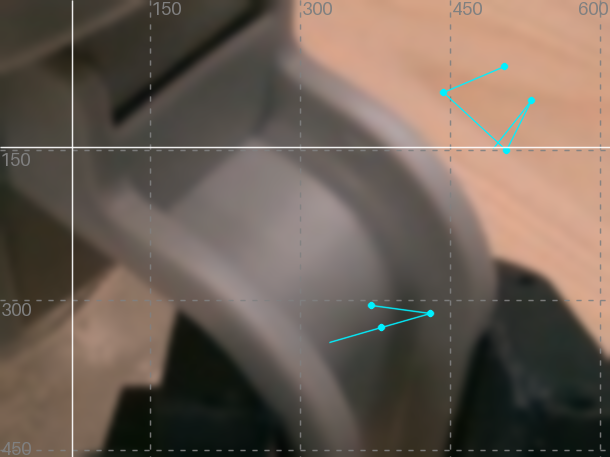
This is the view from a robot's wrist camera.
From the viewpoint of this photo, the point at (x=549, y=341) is 8.5 centimetres away.
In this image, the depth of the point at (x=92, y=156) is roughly 6.8 centimetres.
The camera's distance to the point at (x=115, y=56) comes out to 7.0 centimetres.
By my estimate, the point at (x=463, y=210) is 8.4 centimetres from the camera.
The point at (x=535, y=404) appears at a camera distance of 7.7 centimetres.
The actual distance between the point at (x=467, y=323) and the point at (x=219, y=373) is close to 2.3 centimetres.
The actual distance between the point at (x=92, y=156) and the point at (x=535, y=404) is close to 3.9 centimetres.
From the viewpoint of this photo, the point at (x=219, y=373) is 8.0 centimetres away.
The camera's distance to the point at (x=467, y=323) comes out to 8.7 centimetres.
